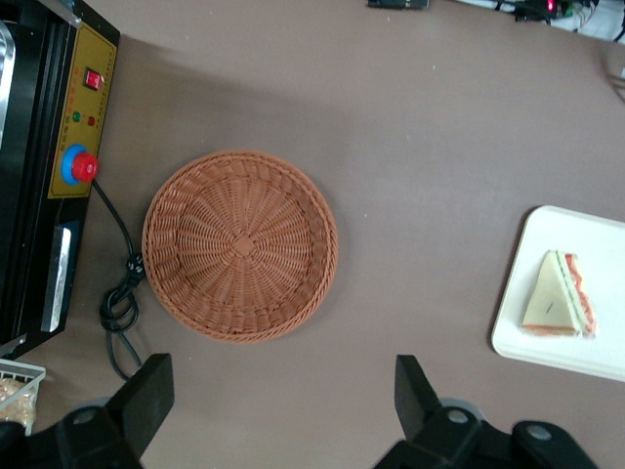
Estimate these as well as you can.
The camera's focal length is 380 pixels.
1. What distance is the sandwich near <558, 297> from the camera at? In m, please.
approx. 0.584 meters
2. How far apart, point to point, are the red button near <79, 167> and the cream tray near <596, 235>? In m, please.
approx. 0.808 meters
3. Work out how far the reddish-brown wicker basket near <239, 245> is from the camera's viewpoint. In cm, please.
approx. 60.3 centimeters
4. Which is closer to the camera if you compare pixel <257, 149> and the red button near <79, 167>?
the red button near <79, 167>
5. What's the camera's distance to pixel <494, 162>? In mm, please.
approx. 613 millimeters
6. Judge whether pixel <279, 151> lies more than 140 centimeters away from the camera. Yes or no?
no
